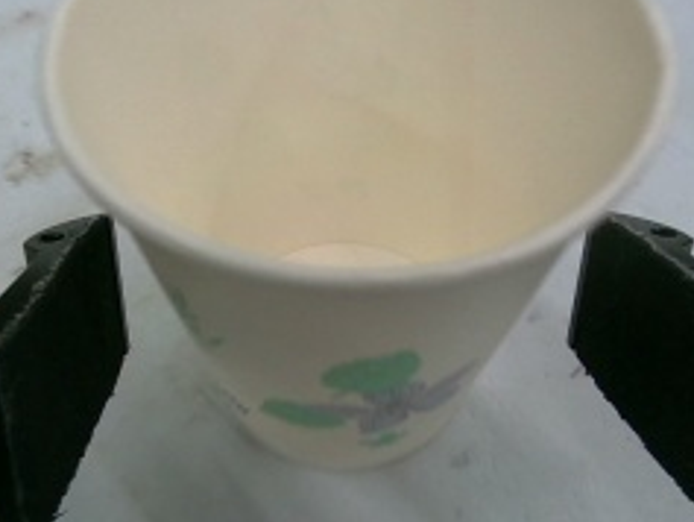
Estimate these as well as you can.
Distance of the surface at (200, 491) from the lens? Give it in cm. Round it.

12 cm

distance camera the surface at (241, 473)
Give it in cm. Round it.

12 cm

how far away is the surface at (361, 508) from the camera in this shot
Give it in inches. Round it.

5 in

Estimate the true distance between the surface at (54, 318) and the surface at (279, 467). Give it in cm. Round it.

6 cm

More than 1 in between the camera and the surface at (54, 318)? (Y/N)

Y

